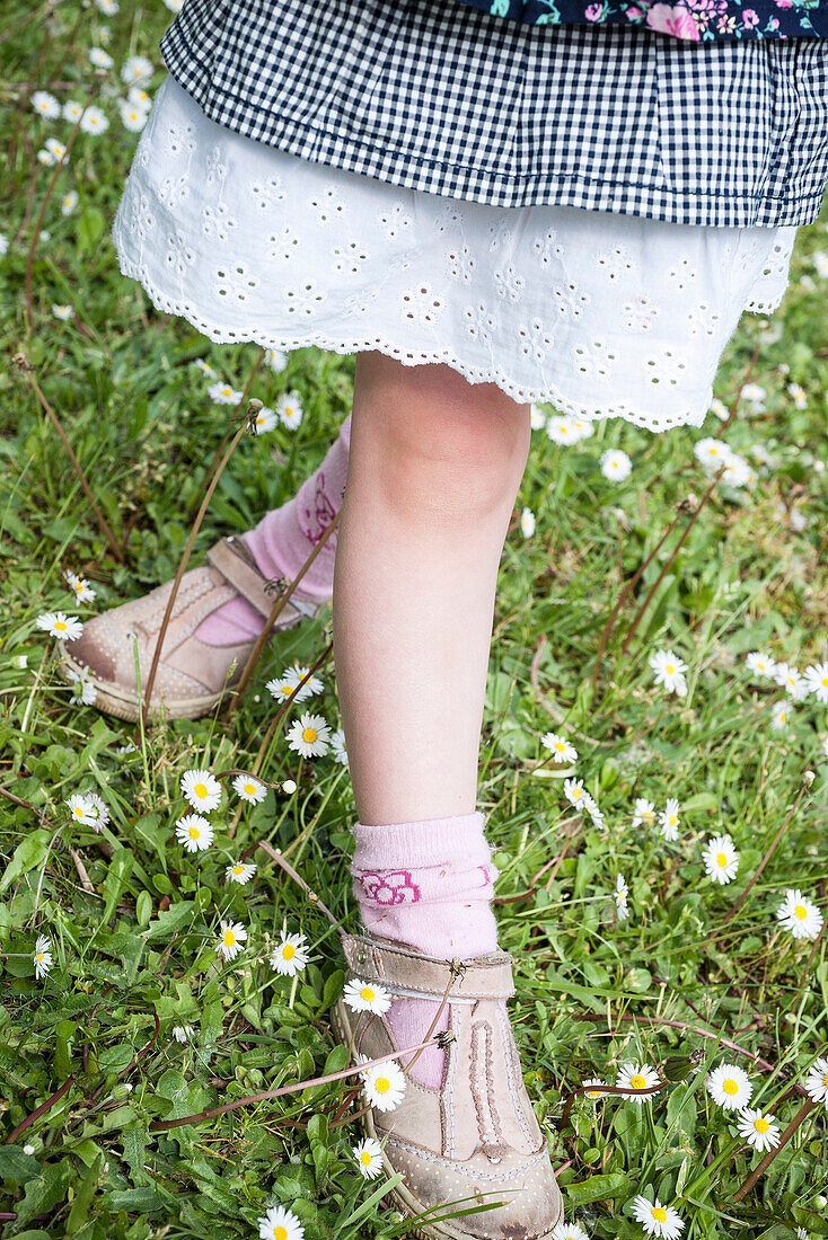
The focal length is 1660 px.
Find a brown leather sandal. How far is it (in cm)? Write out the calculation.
Location: (183, 649)
Opposite edges: (65, 680), (294, 593)
Size in the image = sqrt((294 - 65)**2 + (680 - 593)**2) = 245 px
Actual size ~ 11.8 cm
Distance = focal length * actual size / size in the image = 1660 * 11.8 / 245 = 80.0 cm
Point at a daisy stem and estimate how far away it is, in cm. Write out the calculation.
Location: (194, 533)
Opposite edges: (142, 716), (261, 359)
Size in the image = sqrt((261 - 142)**2 + (716 - 359)**2) = 376 px
Actual size ~ 15.2 cm
Distance = focal length * actual size / size in the image = 1660 * 15.2 / 376 = 67.1 cm
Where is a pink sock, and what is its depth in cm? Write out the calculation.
Location: (426, 906)
Opposite edges: (426, 820), (431, 1088)
Size in the image = sqrt((431 - 426)**2 + (1088 - 820)**2) = 268 px
Actual size ~ 10.7 cm
Distance = focal length * actual size / size in the image = 1660 * 10.7 / 268 = 66.3 cm
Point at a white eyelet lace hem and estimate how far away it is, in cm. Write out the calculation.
Location: (440, 275)
Opposite edges: (122, 211), (773, 310)
Size in the image = sqrt((773 - 122)**2 + (310 - 211)**2) = 658 px
Actual size ~ 24.0 cm
Distance = focal length * actual size / size in the image = 1660 * 24.0 / 658 = 60.5 cm
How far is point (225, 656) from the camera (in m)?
0.811
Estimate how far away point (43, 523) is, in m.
0.862
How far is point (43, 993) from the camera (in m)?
0.655
